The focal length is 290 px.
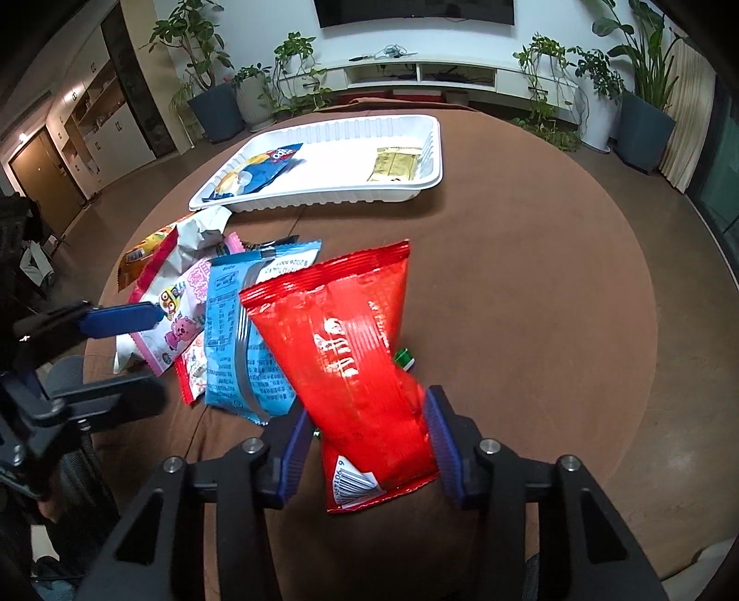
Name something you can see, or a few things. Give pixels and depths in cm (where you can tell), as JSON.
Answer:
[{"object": "red snack bag", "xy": [350, 361], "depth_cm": 11.4}, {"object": "round desk", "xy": [531, 277], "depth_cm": 18.4}, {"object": "white low cabinet", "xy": [439, 72]}]

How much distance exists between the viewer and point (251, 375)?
138 millimetres

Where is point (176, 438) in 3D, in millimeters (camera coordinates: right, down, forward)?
(-135, 82, 151)

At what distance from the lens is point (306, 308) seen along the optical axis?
4.75 inches

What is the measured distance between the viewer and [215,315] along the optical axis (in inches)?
6.14

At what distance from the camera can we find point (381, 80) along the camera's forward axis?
4.436 feet

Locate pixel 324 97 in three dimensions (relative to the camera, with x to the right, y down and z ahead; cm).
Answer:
(-30.9, -149.0, 145.7)

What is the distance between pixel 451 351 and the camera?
0.164m

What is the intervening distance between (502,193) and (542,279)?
112 mm

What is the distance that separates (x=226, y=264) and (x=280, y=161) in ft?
0.702

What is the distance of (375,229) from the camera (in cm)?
23.1

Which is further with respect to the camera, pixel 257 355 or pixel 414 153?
pixel 414 153

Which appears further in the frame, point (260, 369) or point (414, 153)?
point (414, 153)

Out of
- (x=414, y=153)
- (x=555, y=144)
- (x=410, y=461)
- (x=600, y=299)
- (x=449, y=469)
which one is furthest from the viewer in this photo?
(x=555, y=144)

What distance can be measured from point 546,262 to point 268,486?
0.746ft

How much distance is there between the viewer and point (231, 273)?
0.161 metres

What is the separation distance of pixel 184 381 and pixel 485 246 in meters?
0.250

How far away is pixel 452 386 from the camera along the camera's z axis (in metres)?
0.152
